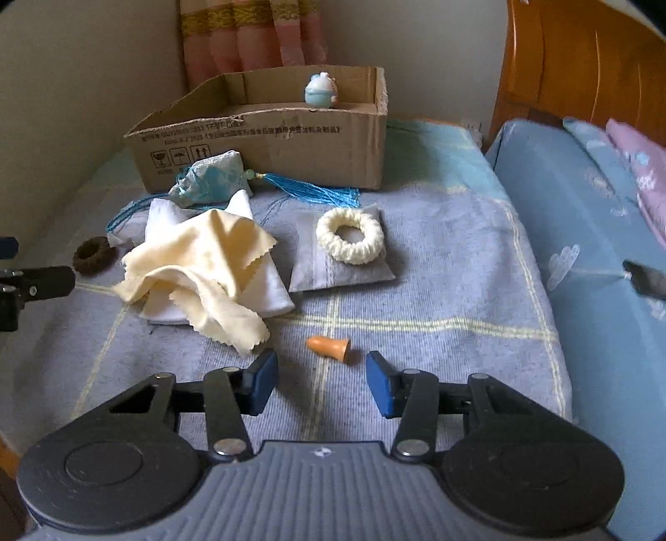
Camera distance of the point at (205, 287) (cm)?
Approximately 15.5cm
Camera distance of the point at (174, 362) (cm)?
Approximately 17.1cm
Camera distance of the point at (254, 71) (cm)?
Approximately 38.8cm
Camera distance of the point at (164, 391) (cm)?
Approximately 7.8cm
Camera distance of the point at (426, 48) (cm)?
Approximately 78.8cm
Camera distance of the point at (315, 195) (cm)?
Approximately 26.6cm
